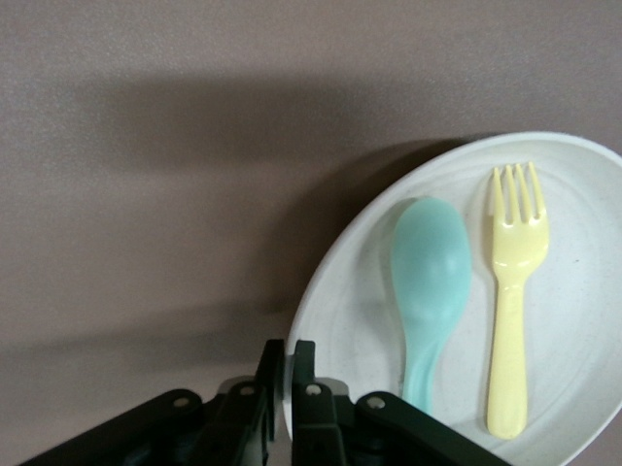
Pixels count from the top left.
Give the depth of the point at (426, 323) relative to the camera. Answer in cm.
around 16.1 cm
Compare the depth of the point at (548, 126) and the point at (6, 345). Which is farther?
the point at (548, 126)
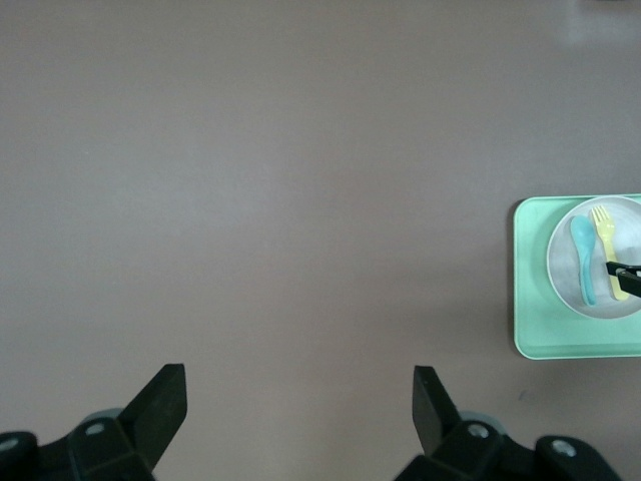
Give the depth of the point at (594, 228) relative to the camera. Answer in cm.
around 61.9 cm
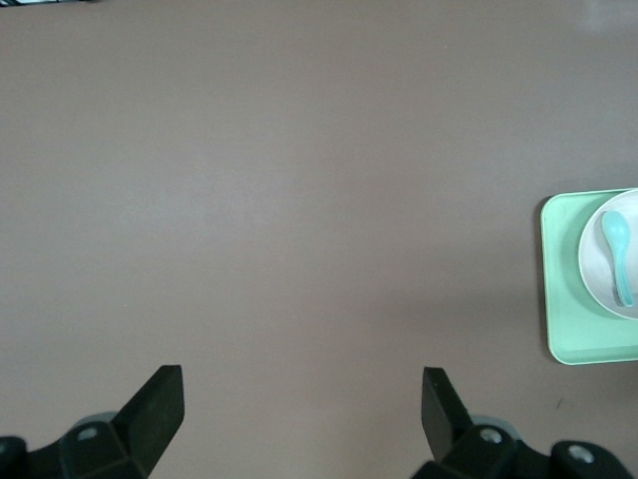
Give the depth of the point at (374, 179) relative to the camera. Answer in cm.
around 62.9 cm
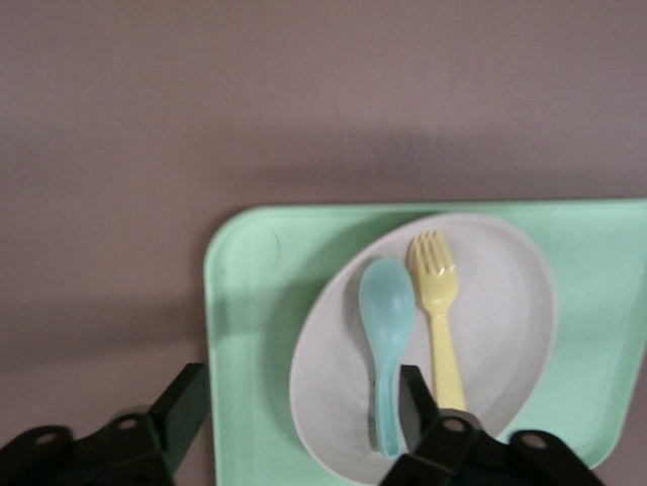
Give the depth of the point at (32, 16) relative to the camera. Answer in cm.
around 16.7 cm
